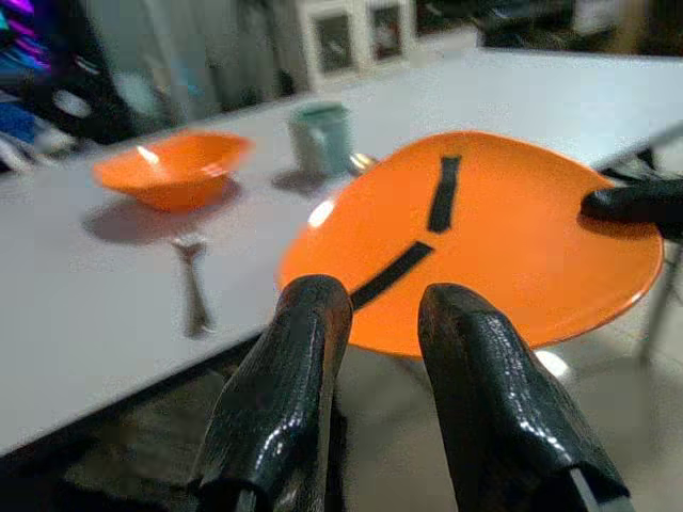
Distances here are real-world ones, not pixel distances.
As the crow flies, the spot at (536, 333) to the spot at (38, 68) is 112.2 centimetres.
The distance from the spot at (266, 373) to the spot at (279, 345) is 0.6 centimetres.
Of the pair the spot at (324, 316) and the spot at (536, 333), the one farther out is the spot at (536, 333).
